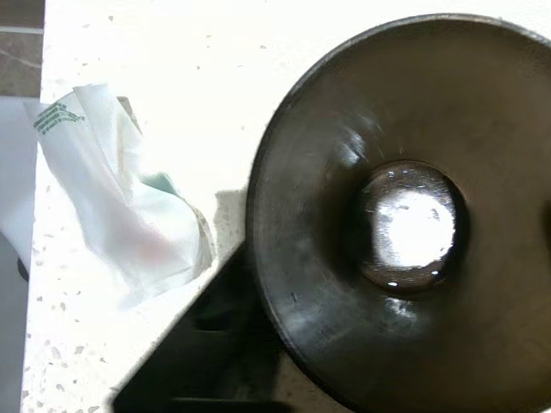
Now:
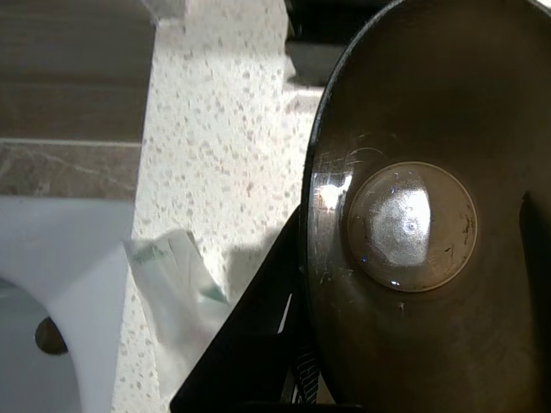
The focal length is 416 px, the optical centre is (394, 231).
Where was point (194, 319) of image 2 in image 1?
[130, 217]
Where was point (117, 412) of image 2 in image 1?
[36, 340]
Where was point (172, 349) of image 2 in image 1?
[105, 259]
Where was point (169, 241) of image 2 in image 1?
[80, 97]
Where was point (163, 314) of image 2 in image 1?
[87, 210]
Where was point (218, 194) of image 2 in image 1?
[163, 43]
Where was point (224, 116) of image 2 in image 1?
out of view
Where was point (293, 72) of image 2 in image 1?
out of view
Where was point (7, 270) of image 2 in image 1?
out of view
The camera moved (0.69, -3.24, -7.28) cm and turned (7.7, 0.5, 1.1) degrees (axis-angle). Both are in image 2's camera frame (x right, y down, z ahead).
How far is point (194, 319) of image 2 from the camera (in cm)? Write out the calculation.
Same point in image 1: (130, 217)
Lens distortion: small
Without the rotation = (130, 217) rotated by (-7.7, -0.5, -1.1) degrees = (124, 278)
Shift in x = 124 - 194 = -70 px
Pixels from centre = 124 - 394 = -270 px
Depth = (focal length * move right - pixels from centre * move ahead) / shift = (416 * 0.69 - (-270) * (-7.28)) / (-70) = (287.04 - 1965.6) / (-70) = -1678.56 / (-70) = 24.0 cm
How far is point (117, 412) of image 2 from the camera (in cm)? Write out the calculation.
Same point in image 1: (36, 340)
Lens distortion: small
Without the rotation = (36, 340) rotated by (-7.7, -0.5, -1.1) degrees = (15, 411)
Shift in x = 15 - 117 = -102 px
Pixels from centre = 15 - 394 = -379 px
Depth = (focal length * move right - pixels from centre * move ahead) / shift = (416 * 0.69 - (-379) * (-7.28)) / (-102) = (287.04 - 2759.12) / (-102) = -2472.08 / (-102) = 24.2 cm
